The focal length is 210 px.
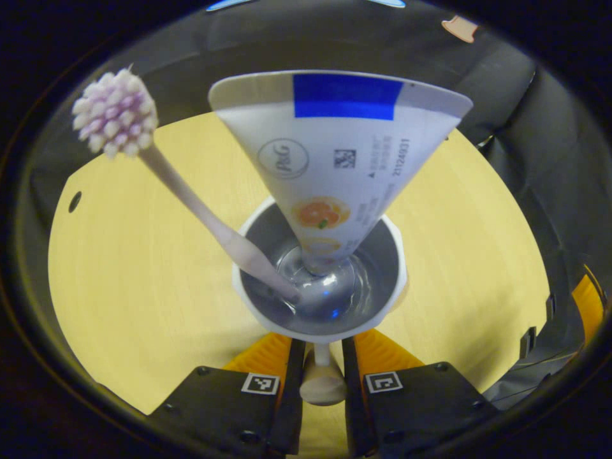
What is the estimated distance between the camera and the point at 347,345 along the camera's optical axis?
0.320ft

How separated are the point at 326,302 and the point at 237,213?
172mm

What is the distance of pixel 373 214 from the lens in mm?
61

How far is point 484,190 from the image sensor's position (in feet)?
1.079

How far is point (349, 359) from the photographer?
8.4 centimetres

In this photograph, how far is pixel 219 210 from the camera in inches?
9.85

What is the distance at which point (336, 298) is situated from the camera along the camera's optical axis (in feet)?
0.451

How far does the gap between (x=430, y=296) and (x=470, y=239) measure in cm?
14.9

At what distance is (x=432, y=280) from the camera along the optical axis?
0.229m

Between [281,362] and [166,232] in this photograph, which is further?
[166,232]

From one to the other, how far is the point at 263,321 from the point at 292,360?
0.033 meters

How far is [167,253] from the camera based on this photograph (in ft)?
0.692

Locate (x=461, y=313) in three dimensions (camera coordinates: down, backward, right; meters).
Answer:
(0.140, -0.210, 0.224)

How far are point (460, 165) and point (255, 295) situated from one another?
1.602ft

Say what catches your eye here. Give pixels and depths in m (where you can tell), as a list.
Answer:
- toothbrush [182, 185]
- white toothpaste tube [336, 166]: 0.042 m
- white cup [390, 255]: 0.102 m

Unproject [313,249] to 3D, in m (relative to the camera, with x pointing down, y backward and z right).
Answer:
(0.010, -0.086, 0.003)

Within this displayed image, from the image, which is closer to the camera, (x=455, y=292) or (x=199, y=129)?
(x=455, y=292)

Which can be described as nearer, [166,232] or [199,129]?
[166,232]
